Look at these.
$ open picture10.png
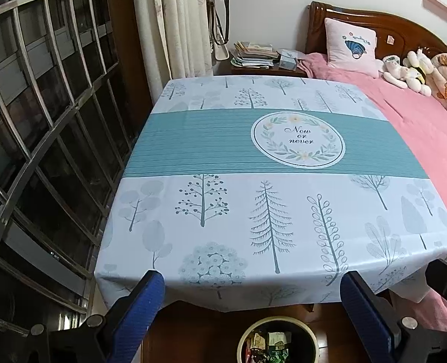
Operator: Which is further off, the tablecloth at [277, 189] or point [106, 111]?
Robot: Point [106, 111].
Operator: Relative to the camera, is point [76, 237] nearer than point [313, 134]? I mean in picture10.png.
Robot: No.
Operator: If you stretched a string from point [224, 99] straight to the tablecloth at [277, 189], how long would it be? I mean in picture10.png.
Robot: 32.7 centimetres.
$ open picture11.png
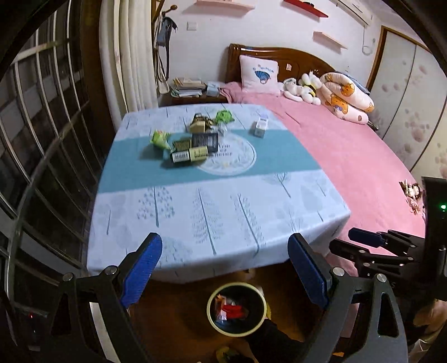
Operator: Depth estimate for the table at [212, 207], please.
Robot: 35.9 centimetres.
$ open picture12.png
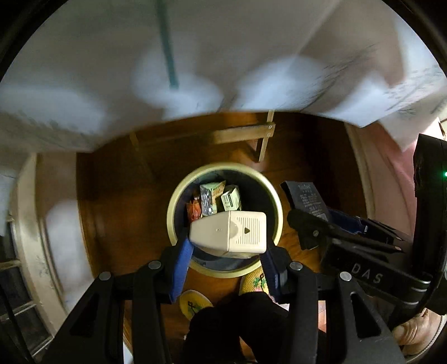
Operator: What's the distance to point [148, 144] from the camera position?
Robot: 39.7 centimetres.
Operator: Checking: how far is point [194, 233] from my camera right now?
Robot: 9.9 centimetres.
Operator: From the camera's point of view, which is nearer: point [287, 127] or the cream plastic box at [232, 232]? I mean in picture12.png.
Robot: The cream plastic box at [232, 232].
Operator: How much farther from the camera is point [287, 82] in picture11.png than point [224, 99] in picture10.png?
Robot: 82.1 centimetres.
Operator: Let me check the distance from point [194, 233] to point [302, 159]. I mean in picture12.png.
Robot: 64.0 centimetres.
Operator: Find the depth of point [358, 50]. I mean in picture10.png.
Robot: 108.1 centimetres.
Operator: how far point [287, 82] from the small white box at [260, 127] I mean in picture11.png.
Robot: 132.6 centimetres.
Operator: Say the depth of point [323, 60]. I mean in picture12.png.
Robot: 6.4 centimetres.
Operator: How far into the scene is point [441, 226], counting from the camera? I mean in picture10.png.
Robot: 28.4 centimetres.
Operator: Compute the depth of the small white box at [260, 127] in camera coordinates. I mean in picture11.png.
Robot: 53.9 centimetres.
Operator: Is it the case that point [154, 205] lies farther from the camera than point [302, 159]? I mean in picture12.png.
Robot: No.
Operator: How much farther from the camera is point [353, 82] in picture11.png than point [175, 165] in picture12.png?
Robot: 53.4 centimetres.
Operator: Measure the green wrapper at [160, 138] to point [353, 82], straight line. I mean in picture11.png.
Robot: 183.4 centimetres.
